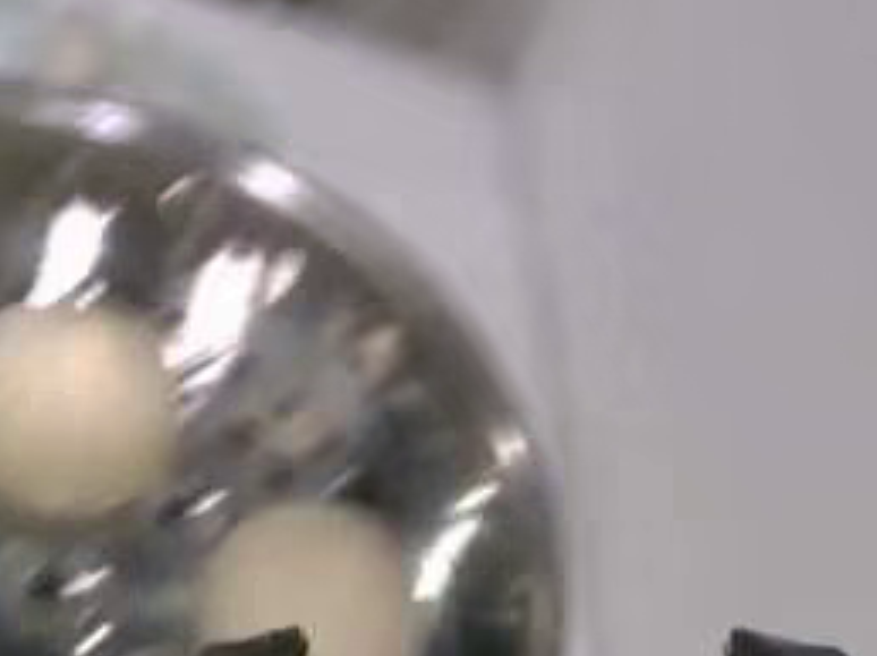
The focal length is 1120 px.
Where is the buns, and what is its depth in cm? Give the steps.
Location: (52, 402)
Edges: (61, 307), (61, 521)
Size in the image = 521 - 307 = 214 px
Physical size ≈ 6.9 cm
Depth = focal length * physical size / size in the image = 1120 * 6.9 / 214 = 36.1 cm
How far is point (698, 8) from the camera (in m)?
0.67
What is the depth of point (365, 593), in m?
0.35
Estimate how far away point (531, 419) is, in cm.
70.2
